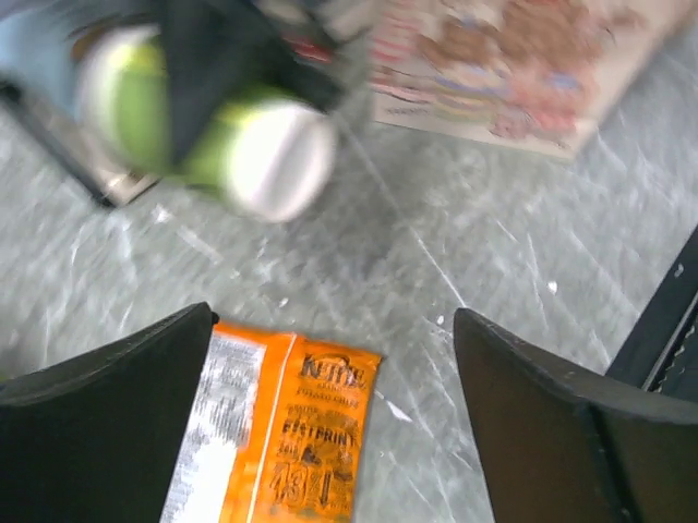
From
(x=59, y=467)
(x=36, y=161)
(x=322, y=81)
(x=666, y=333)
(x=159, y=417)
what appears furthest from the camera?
(x=36, y=161)

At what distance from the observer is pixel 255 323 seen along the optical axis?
1.276 feet

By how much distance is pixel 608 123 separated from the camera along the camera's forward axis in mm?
441

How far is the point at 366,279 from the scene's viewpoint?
397 mm

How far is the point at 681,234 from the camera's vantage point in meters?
0.393

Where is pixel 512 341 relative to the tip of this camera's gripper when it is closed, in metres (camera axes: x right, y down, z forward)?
(0.047, 0.002, -0.042)

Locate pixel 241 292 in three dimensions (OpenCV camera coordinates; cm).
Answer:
(-9.9, 2.7, 40.0)

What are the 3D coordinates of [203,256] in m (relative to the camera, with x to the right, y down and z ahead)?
(-0.141, -0.007, 0.416)

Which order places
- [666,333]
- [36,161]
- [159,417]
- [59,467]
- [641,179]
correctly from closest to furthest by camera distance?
[59,467] → [159,417] → [666,333] → [641,179] → [36,161]

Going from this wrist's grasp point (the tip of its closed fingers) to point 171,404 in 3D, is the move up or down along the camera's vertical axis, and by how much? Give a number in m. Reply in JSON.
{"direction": "down", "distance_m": 0.021}

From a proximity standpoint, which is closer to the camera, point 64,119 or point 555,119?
point 555,119

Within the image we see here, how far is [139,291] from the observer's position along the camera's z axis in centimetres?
40.7

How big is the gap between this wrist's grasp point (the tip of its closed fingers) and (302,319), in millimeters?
243

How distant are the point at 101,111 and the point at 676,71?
0.557 m

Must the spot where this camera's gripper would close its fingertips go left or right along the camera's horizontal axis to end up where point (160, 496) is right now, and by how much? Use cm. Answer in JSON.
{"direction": "left", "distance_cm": 4.4}

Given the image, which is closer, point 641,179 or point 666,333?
point 666,333

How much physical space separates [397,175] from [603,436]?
0.389 metres

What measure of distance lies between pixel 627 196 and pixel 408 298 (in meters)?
0.238

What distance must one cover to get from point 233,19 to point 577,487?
0.638ft

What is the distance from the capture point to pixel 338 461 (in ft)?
1.070

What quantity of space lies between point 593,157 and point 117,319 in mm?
493

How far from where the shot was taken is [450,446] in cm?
34.3

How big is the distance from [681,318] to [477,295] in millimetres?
175

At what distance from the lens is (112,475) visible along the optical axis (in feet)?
0.292

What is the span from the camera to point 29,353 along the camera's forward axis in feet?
1.286

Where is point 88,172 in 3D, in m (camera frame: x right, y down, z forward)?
(-0.260, -0.092, 0.425)

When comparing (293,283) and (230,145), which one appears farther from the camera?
(293,283)
